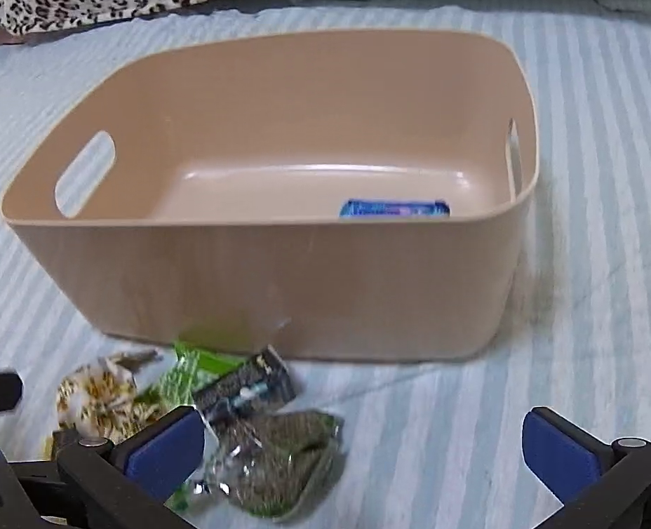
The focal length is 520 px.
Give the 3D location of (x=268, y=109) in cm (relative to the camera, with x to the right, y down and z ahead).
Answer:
(-4.6, -12.1, 39.7)

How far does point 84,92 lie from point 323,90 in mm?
394

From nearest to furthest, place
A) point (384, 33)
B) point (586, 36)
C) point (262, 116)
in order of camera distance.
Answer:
point (384, 33) < point (262, 116) < point (586, 36)

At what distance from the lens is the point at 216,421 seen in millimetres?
251

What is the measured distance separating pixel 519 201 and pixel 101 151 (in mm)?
428

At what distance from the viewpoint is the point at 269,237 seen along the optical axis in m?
0.213

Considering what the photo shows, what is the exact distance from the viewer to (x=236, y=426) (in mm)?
252

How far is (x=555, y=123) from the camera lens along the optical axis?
41.2 cm

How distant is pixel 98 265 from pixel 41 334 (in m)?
0.133

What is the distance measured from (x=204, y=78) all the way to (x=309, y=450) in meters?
0.290

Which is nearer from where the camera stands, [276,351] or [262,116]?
[276,351]

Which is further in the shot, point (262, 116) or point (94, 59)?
point (94, 59)

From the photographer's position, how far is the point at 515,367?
270mm

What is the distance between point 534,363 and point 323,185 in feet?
0.695

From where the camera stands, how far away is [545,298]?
29.5 centimetres

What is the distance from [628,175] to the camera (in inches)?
13.98

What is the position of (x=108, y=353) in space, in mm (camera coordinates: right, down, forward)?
(-145, 57, 324)

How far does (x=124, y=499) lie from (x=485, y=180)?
1.126 ft

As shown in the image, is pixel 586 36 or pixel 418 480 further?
pixel 586 36

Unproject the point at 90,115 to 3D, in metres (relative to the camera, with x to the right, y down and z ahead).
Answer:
(-0.175, -0.111, 0.350)

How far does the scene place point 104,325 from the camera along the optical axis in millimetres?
318

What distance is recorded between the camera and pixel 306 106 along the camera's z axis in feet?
1.275

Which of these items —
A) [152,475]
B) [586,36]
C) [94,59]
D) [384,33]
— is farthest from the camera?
[94,59]
